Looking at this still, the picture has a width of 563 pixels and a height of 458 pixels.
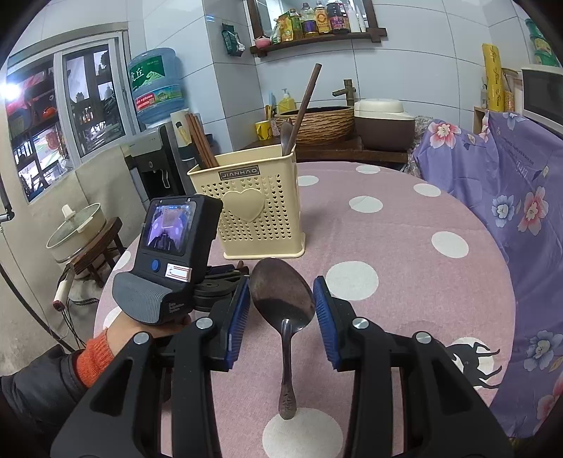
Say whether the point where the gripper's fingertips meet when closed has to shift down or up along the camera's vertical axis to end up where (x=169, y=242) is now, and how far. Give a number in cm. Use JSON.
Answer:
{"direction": "up", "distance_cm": 2.4}

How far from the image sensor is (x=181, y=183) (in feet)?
3.084

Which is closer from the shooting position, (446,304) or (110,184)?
(446,304)

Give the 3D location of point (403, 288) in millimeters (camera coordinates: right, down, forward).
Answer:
(154, 77, 237)

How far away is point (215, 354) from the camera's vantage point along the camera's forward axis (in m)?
0.065

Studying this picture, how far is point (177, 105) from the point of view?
851 millimetres

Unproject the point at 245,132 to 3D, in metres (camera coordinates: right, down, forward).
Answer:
(-0.198, -0.512, 1.082)

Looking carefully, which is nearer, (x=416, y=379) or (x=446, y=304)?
(x=416, y=379)

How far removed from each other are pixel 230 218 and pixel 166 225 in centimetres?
12.7

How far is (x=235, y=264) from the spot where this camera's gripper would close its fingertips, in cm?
22.0

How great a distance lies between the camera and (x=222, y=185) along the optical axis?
0.267m

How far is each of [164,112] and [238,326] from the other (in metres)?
1.088

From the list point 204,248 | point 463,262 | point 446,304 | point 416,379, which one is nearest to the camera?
point 416,379

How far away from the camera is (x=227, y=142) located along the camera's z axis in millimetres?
1007

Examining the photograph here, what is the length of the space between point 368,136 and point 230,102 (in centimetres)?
68.9

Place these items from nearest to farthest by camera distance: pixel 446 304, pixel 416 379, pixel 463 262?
pixel 416 379, pixel 446 304, pixel 463 262

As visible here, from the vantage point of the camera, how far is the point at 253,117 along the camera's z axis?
1.127m

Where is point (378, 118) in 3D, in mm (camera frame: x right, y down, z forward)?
(322, -365, 607)

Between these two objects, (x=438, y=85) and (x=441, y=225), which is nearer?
(x=441, y=225)

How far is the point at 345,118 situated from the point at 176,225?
2.721 feet

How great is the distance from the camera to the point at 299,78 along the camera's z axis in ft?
3.371

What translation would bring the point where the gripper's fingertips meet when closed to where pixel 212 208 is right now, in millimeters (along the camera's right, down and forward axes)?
(-62, -53, 54)

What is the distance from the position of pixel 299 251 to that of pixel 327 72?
1109 mm

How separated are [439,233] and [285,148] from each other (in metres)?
0.289

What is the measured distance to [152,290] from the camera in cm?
13.0

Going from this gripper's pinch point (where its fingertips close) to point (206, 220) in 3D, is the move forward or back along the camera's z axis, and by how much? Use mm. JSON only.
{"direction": "forward", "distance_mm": 45}

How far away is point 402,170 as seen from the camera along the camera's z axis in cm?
69.6
